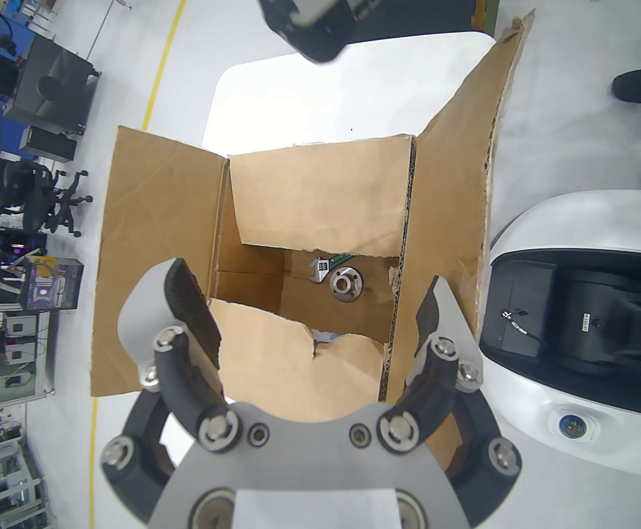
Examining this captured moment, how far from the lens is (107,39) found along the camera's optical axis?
2.600 meters

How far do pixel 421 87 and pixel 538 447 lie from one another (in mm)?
1035

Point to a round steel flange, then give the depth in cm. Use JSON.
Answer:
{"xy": [345, 285], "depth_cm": 39.1}

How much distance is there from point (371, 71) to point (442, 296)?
0.468 meters

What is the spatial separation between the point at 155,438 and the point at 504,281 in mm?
763

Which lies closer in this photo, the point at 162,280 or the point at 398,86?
the point at 162,280

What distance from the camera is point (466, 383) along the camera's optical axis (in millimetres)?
77

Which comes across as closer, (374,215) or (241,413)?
(241,413)

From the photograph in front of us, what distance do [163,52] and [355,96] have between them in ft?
8.272

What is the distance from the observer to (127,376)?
10.44 inches

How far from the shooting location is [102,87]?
2.426 metres

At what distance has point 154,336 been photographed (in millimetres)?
82

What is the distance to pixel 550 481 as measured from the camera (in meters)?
0.656

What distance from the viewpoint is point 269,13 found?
0.312ft

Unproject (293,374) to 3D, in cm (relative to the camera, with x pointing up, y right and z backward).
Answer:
(-11.2, -1.9, -24.8)

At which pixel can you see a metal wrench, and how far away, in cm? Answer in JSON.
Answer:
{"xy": [321, 267], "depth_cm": 41.5}

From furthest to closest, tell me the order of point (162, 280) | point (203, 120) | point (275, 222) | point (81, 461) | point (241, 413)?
point (81, 461)
point (203, 120)
point (275, 222)
point (162, 280)
point (241, 413)

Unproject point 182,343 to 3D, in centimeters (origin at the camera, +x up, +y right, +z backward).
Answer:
(-2.6, -4.4, -7.9)

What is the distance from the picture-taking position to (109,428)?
183.3 cm
